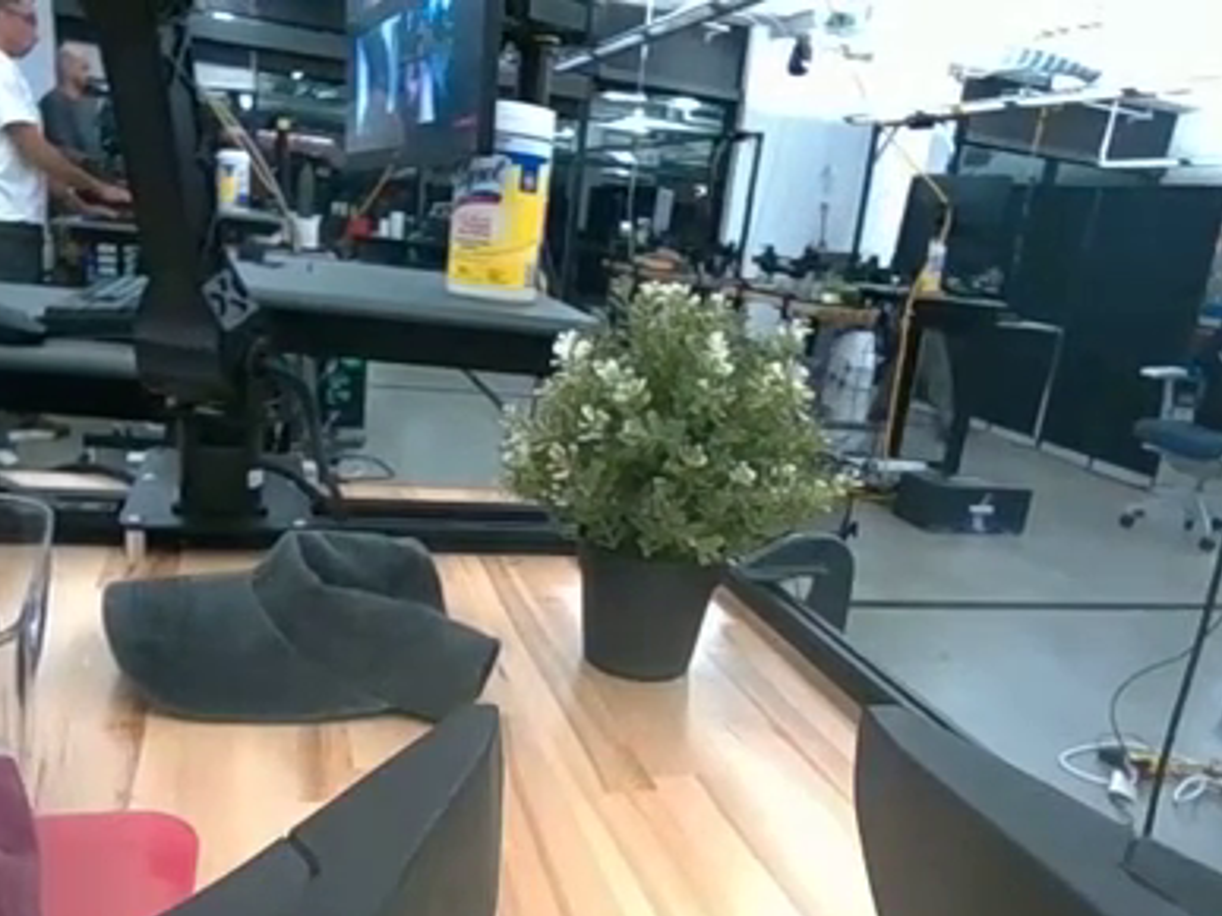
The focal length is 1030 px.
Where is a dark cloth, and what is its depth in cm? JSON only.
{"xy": [301, 642], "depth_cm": 52.3}
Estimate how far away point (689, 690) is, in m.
0.60
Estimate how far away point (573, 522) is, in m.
0.56
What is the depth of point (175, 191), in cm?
60.4
